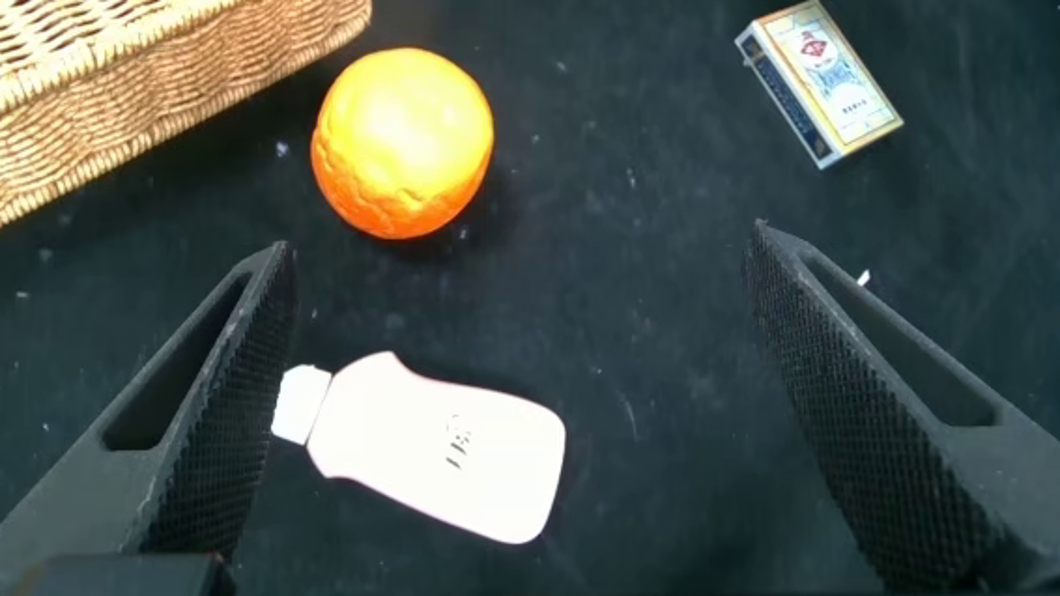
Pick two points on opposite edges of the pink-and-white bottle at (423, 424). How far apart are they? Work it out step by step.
Real span ≈ 4.6 cm
Edges: (397, 501), (439, 381)
Apparent span = √((439 − 397)² + (501 − 381)²) = 127 px
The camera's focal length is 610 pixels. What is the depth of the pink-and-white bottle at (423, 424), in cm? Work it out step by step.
Depth = focal length × real span ÷ apparent span = 610 × 4.6 ÷ 127 = 22.1 cm
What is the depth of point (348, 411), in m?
0.220
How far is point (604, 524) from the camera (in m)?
0.260
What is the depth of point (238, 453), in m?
0.093
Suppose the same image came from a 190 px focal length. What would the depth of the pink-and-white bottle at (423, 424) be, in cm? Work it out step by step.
Depth = focal length × real span ÷ apparent span = 190 × 4.6 ÷ 127 = 6.9 cm
